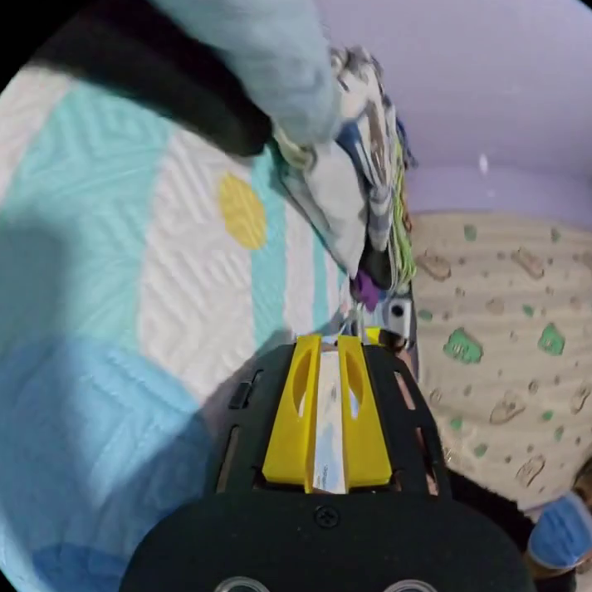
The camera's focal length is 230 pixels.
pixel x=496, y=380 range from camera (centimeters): 115.3
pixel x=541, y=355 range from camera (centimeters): 102.4
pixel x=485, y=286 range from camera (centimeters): 127.8
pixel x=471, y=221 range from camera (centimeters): 139.0
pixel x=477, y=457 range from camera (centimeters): 109.1
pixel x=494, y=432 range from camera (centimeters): 108.3
